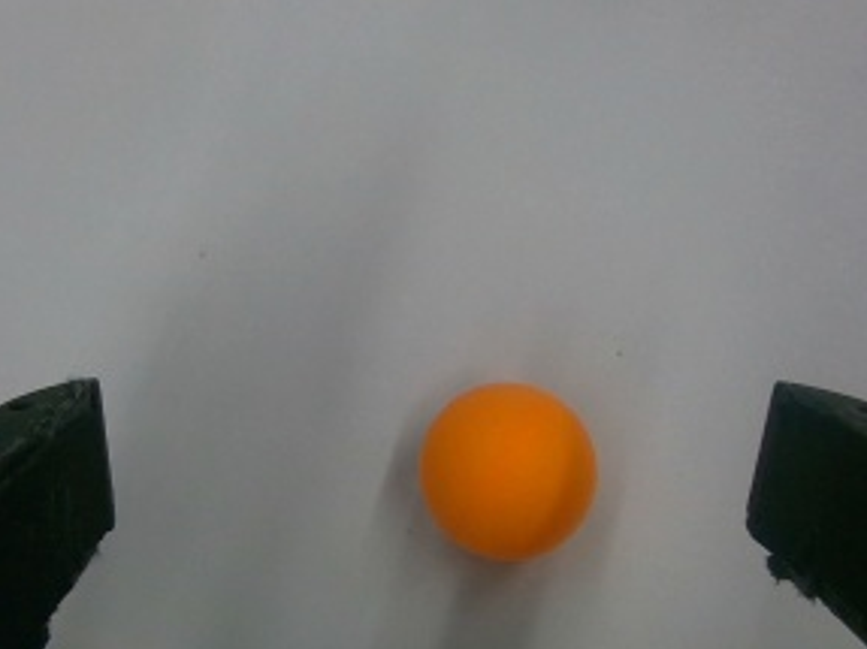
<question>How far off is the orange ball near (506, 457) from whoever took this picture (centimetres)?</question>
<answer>14</answer>
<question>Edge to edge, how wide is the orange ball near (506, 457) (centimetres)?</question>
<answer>4</answer>
